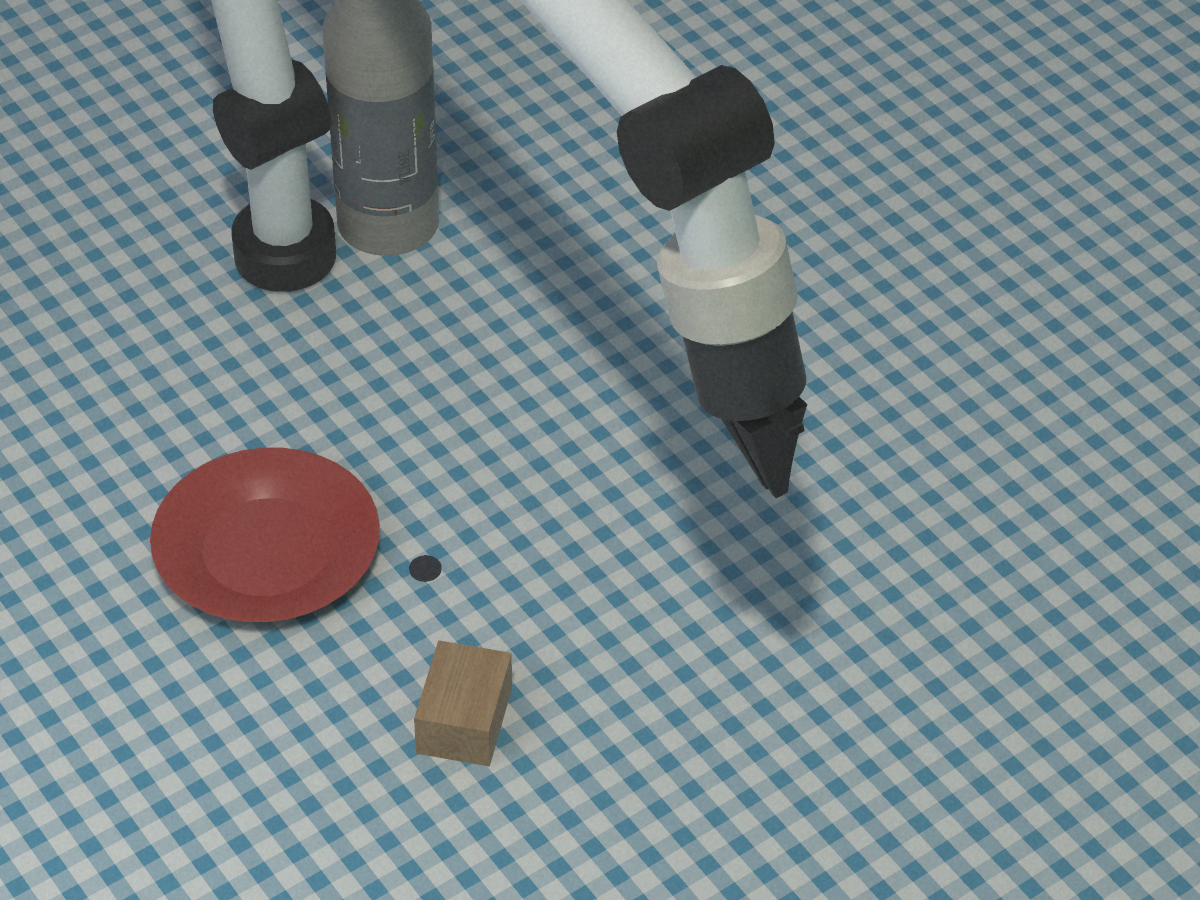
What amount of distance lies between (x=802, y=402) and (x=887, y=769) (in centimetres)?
32.7

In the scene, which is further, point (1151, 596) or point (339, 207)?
point (339, 207)

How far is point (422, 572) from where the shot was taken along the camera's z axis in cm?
196.8

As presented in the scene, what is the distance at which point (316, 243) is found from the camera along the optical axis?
2.13 m

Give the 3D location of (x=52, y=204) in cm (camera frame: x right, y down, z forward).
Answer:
(-40.9, -18.3, 220.3)

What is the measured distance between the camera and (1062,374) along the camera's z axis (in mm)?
2098

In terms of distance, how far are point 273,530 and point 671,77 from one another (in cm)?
56.5

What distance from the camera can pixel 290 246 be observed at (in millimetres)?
2126

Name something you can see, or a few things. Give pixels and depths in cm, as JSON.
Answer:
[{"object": "plate", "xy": [264, 534], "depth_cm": 198.5}]

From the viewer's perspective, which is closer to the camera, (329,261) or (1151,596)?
(1151,596)

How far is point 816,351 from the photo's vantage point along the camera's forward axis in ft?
6.92

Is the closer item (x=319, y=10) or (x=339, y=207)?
(x=339, y=207)

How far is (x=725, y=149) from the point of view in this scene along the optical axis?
5.037ft

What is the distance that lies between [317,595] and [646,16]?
646mm

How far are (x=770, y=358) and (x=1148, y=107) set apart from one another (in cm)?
78.6

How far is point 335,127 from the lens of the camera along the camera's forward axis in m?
2.10

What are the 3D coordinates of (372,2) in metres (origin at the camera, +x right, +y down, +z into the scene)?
(-0.155, -0.305, 2.014)

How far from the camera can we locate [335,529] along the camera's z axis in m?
1.99
